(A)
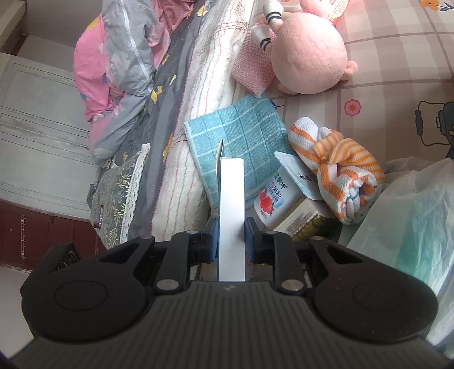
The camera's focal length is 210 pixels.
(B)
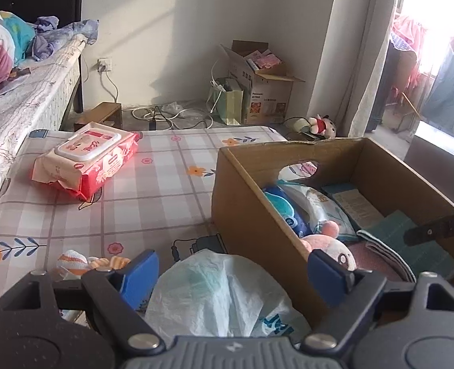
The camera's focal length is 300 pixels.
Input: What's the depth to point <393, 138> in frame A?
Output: approx. 16.4 centimetres
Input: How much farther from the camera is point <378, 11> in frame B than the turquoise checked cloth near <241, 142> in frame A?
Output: 102.7 centimetres
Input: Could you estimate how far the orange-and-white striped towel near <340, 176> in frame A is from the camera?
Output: approx. 14.3 centimetres
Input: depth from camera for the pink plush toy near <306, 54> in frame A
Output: approx. 18.3 centimetres
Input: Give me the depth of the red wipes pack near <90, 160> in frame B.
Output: approx. 42.7 centimetres
